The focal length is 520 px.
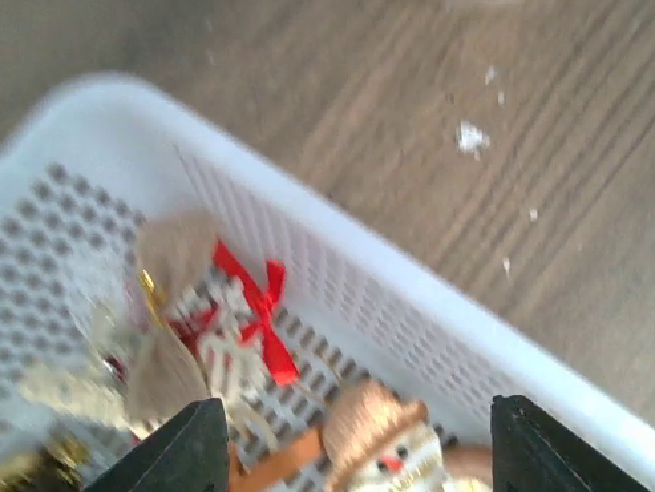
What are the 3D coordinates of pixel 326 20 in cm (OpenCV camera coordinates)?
(-0.1, -14.6, 33.6)

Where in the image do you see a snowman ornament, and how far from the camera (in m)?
[409, 472], 0.253 m

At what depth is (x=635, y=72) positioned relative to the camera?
0.299m

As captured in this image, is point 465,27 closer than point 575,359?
No

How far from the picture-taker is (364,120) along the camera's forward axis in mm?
319

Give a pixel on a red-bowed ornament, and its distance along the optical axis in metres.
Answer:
(243, 322), 0.290 metres

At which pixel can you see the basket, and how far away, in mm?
(363, 275), 202 mm

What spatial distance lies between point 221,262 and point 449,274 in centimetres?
13.1

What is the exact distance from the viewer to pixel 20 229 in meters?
0.239

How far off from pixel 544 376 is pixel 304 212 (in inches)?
4.15

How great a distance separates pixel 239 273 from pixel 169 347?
54 millimetres

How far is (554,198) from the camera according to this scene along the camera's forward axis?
0.293 meters

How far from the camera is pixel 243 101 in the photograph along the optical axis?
0.334 meters

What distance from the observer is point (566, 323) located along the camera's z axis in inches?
11.02

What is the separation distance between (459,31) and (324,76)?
8.9 cm

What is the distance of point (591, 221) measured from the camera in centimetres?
28.8

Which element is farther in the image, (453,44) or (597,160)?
(453,44)

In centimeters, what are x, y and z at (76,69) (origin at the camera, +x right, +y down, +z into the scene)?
(-17.0, -11.9, 35.8)

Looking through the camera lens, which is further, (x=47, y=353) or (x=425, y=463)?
(x=47, y=353)

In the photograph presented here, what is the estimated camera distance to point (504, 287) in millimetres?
288
